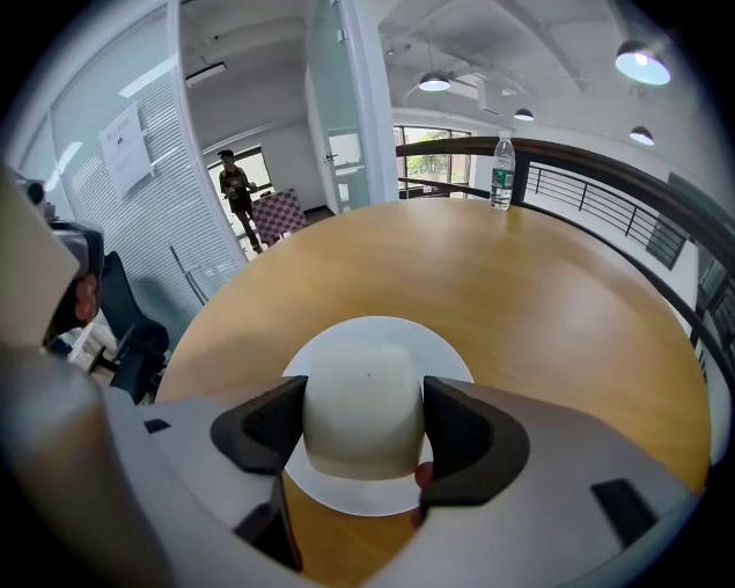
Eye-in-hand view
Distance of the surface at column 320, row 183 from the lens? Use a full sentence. From the viewpoint of this photo, the surface at column 320, row 183 is 3372 mm away.
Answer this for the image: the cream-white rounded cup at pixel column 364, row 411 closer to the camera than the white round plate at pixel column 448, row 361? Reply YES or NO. YES
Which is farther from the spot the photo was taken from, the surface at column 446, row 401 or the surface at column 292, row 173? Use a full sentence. In terms of distance to the camera, between the surface at column 446, row 401 and the surface at column 292, row 173 the larger belongs to the surface at column 292, row 173.
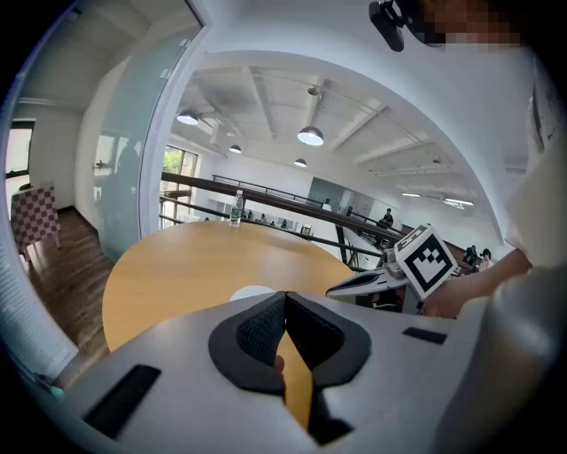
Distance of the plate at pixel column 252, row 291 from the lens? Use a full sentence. From the viewpoint of this photo, the plate at pixel column 252, row 291 is 354 mm away.
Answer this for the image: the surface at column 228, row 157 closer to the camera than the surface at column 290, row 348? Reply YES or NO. NO
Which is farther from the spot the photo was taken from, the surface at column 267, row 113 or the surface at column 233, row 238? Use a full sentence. In terms of distance to the camera, between the surface at column 267, row 113 and the surface at column 233, row 238 the larger belongs to the surface at column 267, row 113.
